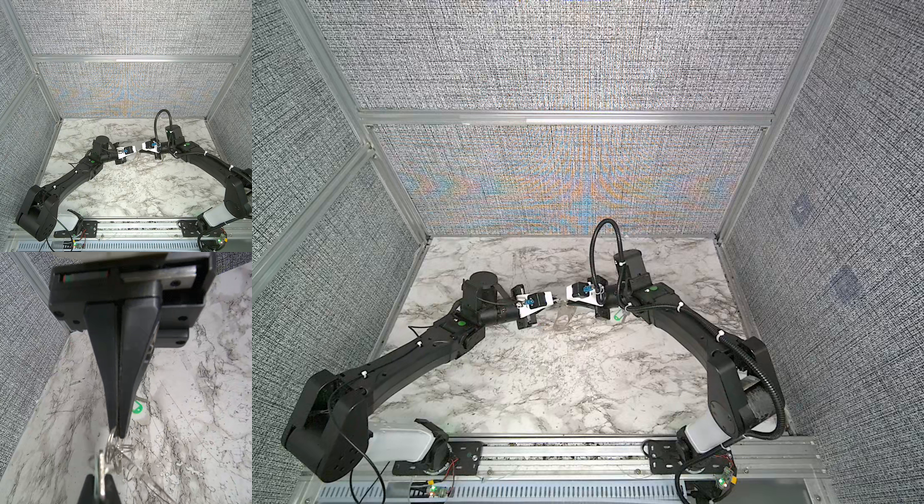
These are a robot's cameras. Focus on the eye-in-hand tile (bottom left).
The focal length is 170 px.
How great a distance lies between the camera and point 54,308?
0.11 m

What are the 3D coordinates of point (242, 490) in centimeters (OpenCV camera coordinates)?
(14.4, 13.3, 24.1)

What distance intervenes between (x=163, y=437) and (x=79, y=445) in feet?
0.61

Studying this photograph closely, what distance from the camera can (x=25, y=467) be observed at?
1.294 feet

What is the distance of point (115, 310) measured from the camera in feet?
0.34

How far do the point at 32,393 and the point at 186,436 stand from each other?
20.20 inches

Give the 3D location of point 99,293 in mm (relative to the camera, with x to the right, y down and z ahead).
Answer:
(-16, -47, 104)

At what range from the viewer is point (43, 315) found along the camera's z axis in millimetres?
687

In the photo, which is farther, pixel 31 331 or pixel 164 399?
pixel 31 331

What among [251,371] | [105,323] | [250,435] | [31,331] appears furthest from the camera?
[31,331]

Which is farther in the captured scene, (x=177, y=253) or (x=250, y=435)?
(x=250, y=435)

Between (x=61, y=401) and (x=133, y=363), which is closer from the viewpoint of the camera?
(x=133, y=363)

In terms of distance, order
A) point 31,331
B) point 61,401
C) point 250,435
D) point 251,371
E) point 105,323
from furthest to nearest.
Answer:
point 31,331, point 61,401, point 251,371, point 250,435, point 105,323

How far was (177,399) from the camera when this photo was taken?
0.35 m

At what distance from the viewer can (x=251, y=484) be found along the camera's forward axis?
241 millimetres

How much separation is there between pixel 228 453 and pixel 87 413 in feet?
0.94

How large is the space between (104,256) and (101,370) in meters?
0.06

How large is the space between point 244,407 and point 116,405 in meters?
0.27

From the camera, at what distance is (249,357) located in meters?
0.35

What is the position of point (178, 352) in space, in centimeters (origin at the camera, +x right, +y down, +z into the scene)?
(11.6, -5.3, 42.7)

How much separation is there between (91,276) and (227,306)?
440mm

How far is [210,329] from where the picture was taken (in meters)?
0.43

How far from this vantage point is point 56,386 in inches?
21.78
